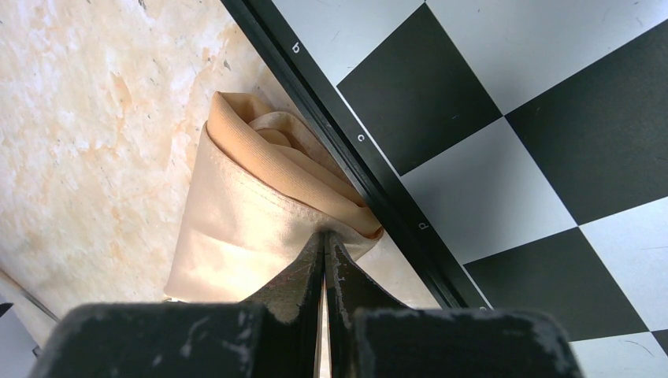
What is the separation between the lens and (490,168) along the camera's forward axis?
95mm

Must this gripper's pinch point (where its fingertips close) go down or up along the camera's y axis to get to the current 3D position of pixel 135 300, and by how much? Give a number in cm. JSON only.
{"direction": "down", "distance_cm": 8.2}

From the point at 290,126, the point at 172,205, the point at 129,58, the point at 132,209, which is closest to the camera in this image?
the point at 290,126

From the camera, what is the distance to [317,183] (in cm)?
13.6

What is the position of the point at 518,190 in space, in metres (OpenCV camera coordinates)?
(0.051, 0.000, 0.093)

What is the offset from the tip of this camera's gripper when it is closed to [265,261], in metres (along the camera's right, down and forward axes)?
(-0.029, 0.013, 0.014)

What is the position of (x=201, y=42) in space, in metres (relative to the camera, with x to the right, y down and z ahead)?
(-0.061, -0.068, 0.154)

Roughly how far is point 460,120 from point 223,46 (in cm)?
11.0

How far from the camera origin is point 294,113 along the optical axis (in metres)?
0.14

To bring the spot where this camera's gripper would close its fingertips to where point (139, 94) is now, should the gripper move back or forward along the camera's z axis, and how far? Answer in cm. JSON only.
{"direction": "forward", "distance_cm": 4.3}

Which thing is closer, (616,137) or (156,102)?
(616,137)

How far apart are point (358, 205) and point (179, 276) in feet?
0.45

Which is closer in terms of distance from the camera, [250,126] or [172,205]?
[250,126]

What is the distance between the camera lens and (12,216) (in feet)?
1.30

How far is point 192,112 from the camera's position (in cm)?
17.6

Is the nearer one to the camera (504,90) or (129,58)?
(504,90)

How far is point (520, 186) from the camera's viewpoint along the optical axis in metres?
0.09

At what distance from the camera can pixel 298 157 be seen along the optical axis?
14.1 cm

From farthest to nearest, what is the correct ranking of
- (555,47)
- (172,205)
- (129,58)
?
(172,205), (129,58), (555,47)

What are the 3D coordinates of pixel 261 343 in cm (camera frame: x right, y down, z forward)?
(-0.7, 1.5, 3.3)

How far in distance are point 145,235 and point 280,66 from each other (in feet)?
0.66

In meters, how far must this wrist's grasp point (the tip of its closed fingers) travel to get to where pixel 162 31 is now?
0.13

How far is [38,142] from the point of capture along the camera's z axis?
281 mm

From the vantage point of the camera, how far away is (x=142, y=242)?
263 millimetres

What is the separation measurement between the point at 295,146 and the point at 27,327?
777mm

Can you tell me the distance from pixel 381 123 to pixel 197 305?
3.29 inches

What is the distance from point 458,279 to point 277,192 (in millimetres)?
75
